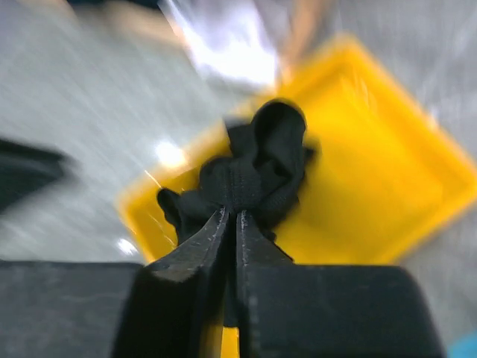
Question: Give the along-axis distance from the fingertip plane to the yellow tray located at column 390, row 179. [cm]
Answer: 17.2 centimetres

Question: Does the yellow tray lie on the left-hand or right-hand side of the gripper?
Answer: Right

